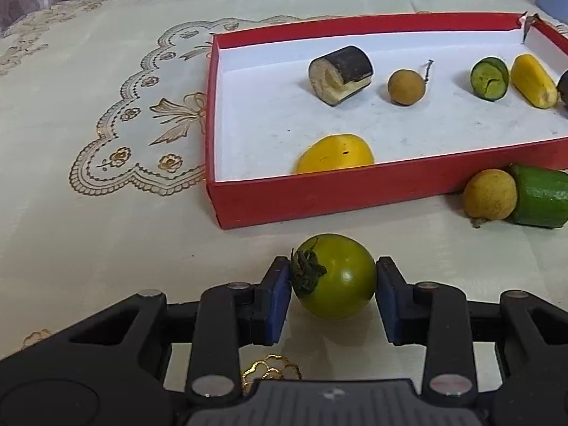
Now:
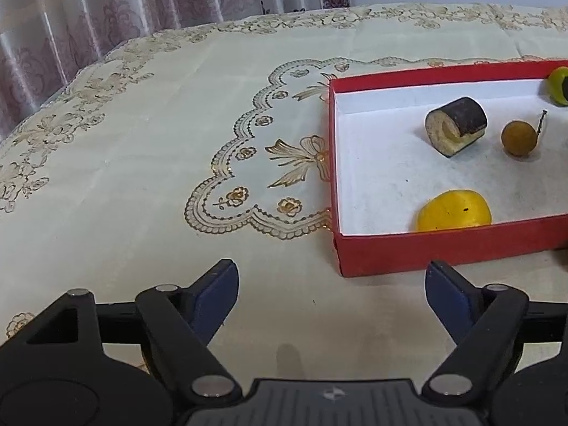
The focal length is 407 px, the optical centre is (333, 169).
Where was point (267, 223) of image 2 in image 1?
[148, 181]
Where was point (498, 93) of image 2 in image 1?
[387, 45]
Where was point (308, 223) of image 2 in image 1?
[188, 177]
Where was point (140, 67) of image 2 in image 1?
[35, 39]
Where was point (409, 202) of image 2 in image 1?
[289, 150]
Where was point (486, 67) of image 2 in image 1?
[375, 20]
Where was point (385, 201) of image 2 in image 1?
[266, 151]
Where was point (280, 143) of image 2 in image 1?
[164, 101]
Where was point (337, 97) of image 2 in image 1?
[221, 52]
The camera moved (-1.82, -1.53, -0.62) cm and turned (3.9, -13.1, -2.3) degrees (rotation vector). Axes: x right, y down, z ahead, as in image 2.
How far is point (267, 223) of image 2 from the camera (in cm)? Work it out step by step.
Same point in image 1: (148, 181)
Lens distortion: too large to triangulate
Estimated depth ≈ 26.8 cm
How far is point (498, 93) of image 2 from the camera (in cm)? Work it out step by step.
Same point in image 1: (387, 45)
Lens distortion: too large to triangulate
Estimated depth ≈ 35.1 cm
